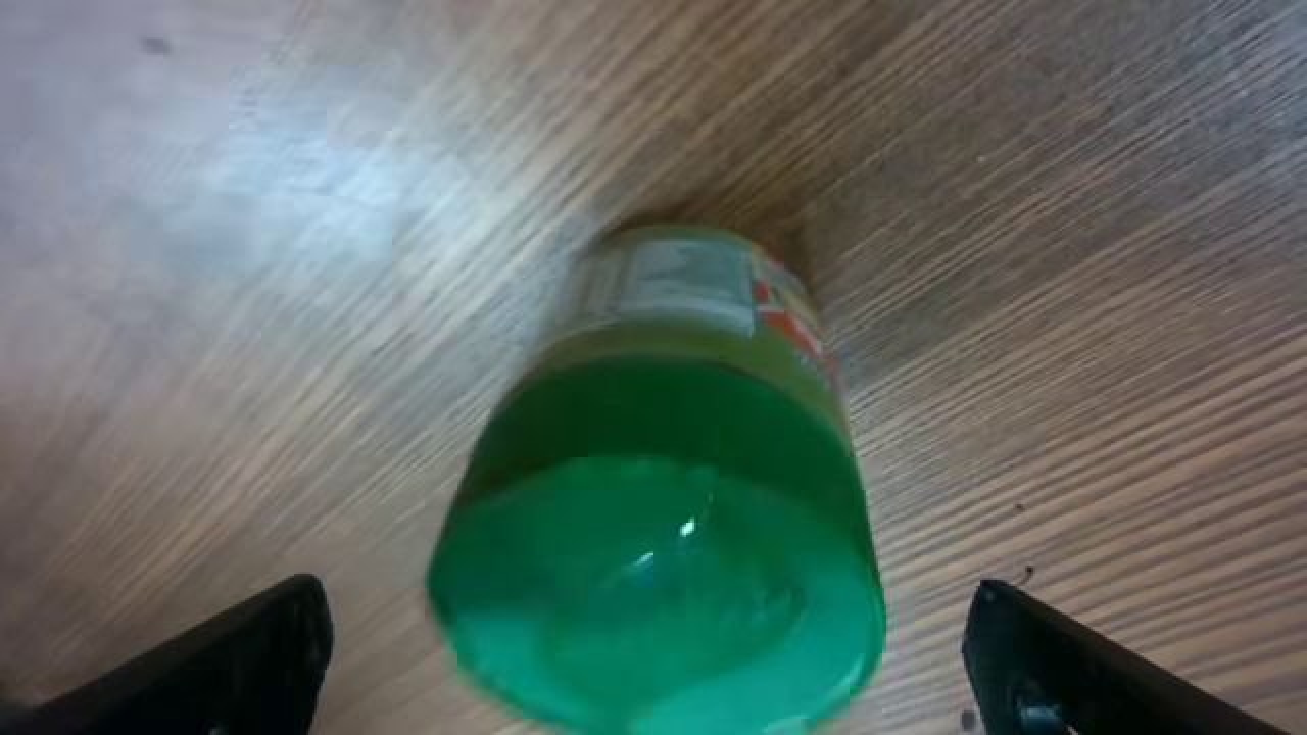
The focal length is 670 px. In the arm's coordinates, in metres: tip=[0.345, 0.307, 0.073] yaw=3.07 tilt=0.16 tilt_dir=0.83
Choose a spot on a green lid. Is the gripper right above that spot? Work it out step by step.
Green lid: pixel (674, 509)
Spot straight below the gripper: (646, 609)
Error right in the picture ≈ 0.003 m
Error up in the picture ≈ 0.021 m
Picture right, in the arm's axes = (cos(yaw), sin(yaw)) = (cos(3.07), sin(3.07)) = (-0.997, 0.072)
Picture up, in the arm's axes = (-sin(yaw), cos(yaw)) = (-0.072, -0.997)
Move = error right × picture right + error up × picture up = 0.003 × (-0.997, 0.072) + 0.021 × (-0.072, -0.997) = (-0.005, -0.021) m
New position = tip + move = (0.345, 0.307) + (-0.005, -0.021) = (0.340, 0.286) m
Distance to move = √((-0.005)² + (-0.021)²) = 0.022 m
Lined up (within 0.02 m)? 0.022 ≥ 0.02, so no
